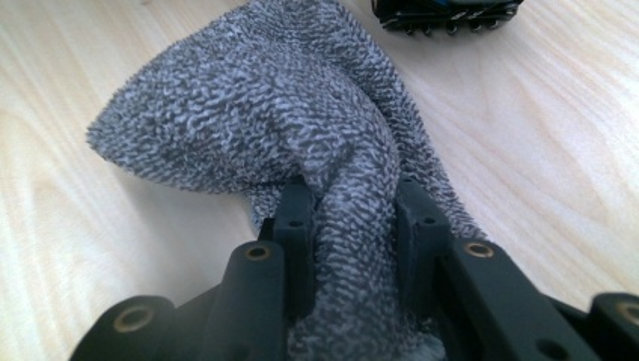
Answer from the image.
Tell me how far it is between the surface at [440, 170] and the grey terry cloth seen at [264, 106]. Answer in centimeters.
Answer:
5.8 cm
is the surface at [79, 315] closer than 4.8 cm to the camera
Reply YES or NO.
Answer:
NO
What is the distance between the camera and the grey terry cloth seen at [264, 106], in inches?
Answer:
3.3 in
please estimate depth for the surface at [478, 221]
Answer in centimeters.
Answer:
12.4 cm
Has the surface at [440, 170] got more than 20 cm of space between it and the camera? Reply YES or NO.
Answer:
NO
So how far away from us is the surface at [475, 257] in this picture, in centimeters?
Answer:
6.6 cm
